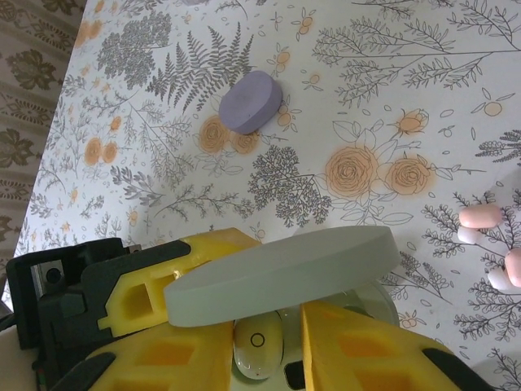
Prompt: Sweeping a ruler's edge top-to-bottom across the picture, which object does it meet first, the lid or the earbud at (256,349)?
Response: The lid.

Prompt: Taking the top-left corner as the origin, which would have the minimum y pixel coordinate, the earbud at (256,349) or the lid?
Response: The lid.

